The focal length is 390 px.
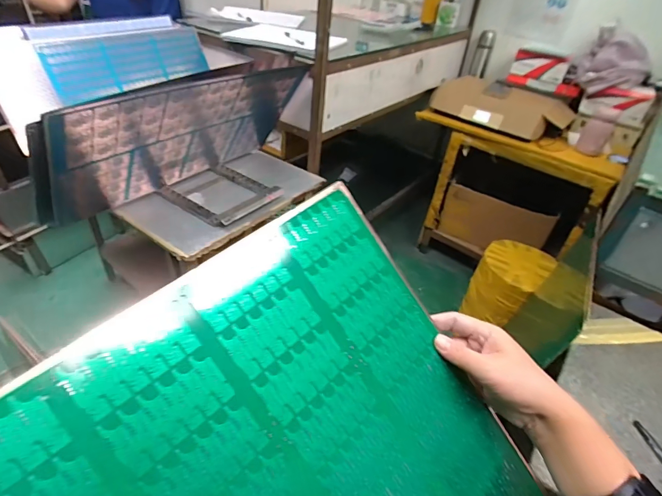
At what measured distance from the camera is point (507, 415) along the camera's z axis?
1.231 feet

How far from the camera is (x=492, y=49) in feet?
4.597

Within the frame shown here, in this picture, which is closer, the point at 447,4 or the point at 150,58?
the point at 150,58

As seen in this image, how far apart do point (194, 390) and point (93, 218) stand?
46.83 inches

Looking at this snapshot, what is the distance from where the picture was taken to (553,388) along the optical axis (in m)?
0.350

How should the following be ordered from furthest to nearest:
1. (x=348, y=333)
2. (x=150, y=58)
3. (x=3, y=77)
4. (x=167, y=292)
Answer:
1. (x=150, y=58)
2. (x=3, y=77)
3. (x=348, y=333)
4. (x=167, y=292)

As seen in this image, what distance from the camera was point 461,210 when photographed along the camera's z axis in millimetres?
1445

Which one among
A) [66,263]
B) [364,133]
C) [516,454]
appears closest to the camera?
[516,454]

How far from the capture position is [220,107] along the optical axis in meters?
0.809

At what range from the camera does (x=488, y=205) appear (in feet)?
4.571

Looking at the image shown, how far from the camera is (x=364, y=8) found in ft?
5.349

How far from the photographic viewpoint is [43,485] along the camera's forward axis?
22.1cm

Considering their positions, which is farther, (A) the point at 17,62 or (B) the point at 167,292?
(A) the point at 17,62

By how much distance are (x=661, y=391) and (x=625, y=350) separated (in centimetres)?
8.0

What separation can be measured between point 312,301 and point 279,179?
0.874m

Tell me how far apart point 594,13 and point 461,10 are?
0.458 meters

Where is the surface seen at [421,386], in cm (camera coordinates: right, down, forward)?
(8.4, 12.9, 36.3)

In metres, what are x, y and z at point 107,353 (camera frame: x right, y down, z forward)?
(-0.146, 0.069, 0.253)

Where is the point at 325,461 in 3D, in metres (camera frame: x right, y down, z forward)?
(-0.004, 0.166, 0.302)

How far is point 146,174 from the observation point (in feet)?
2.804

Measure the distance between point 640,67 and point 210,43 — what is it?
1160 mm

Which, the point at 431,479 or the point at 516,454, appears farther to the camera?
the point at 516,454

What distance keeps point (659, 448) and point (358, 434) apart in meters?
0.544
